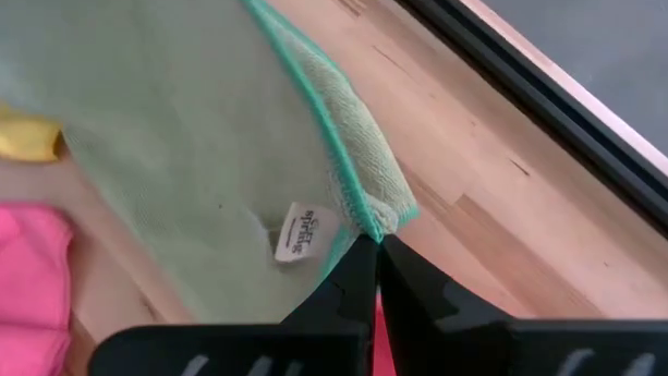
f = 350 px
**Question:** Give me the depth of the spot at pixel (374, 106).
**Answer:** 25.2 cm

**Question:** Give me the range from the camera to the spot at pixel (434, 100).
**Answer:** 25.0 cm

**Question:** Is the spot at pixel (525, 186) less than 10 cm from the camera? Reply YES or NO.
**Answer:** NO

**Question:** the depth at the spot at pixel (534, 122)?
**Answer:** 24.3 cm

**Question:** Camera-to-spot at pixel (500, 152) range?
**Answer:** 24.1 cm

**Question:** What is the direct line distance between the spot at pixel (500, 152) and the spot at pixel (434, 100)?
**Answer:** 5.9 cm

